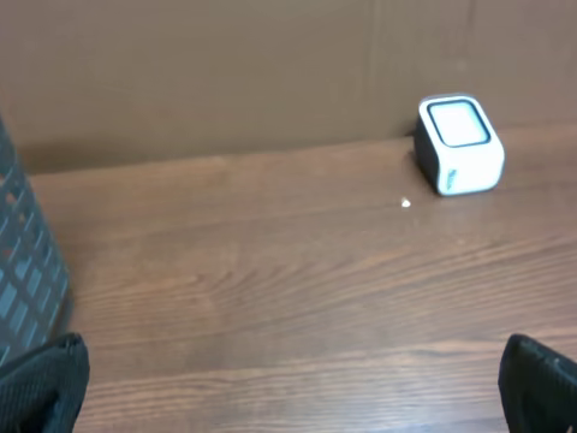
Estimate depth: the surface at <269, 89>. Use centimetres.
60.4 cm
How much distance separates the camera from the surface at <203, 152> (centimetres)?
67.1 cm
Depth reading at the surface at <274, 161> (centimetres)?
63.0 cm
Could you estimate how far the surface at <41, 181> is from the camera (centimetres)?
62.7 cm
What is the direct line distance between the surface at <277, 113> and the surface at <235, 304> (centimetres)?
33.5 cm
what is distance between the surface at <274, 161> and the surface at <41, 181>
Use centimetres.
37.9 cm
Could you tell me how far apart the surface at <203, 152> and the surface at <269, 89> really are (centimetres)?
15.9 cm
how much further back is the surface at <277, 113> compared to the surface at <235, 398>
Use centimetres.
27.9 cm
